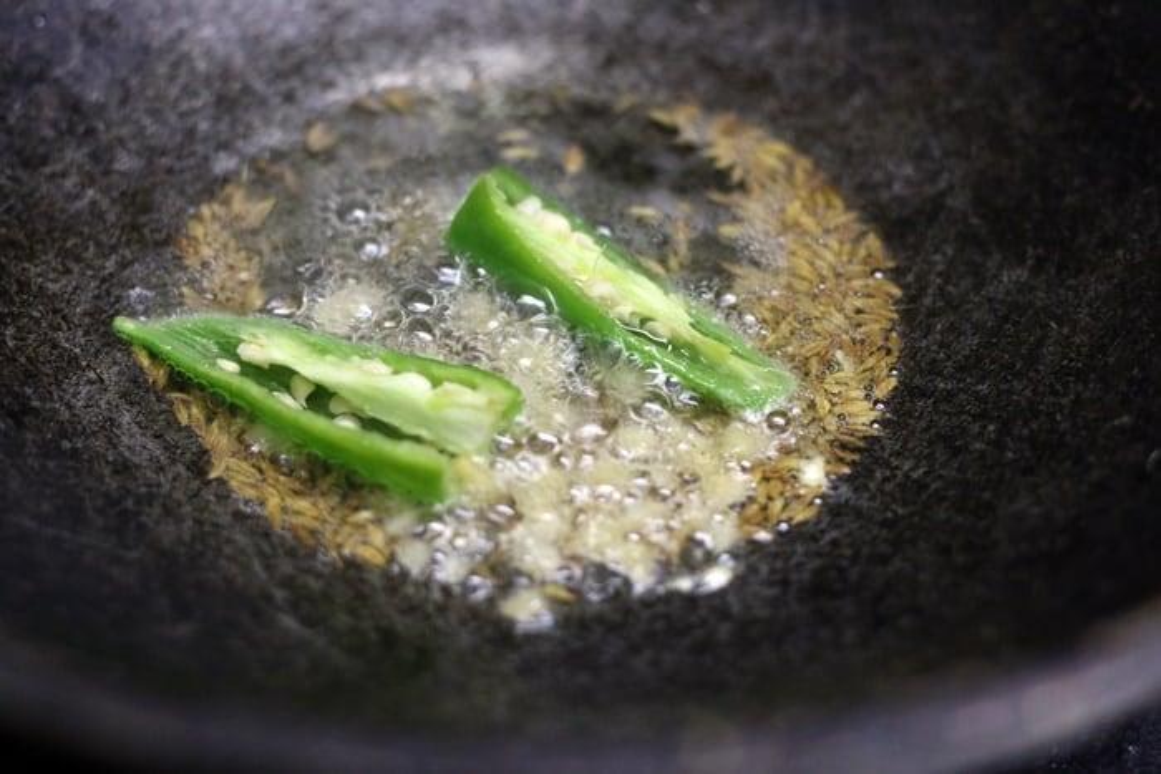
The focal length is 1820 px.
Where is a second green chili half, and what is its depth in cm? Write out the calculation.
Pixel: (609, 294)
Endpoints: (466, 201), (782, 400)
Size in pixels = sqrt((782 - 466)^2 + (400 - 201)^2) = 373 px
Physical size: about 4.7 cm
Distance = focal length * physical size / size in pixels = 1820 * 4.7 / 373 = 22.9 cm
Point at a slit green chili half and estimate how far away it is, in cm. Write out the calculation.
Pixel: (339, 395)
Endpoints: (113, 325), (488, 441)
Size in pixels = sqrt((488 - 113)^2 + (441 - 325)^2) = 393 px
Physical size: about 4.7 cm
Distance = focal length * physical size / size in pixels = 1820 * 4.7 / 393 = 21.8 cm
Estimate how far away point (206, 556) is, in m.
0.20
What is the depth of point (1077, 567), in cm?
19.0
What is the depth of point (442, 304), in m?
0.24
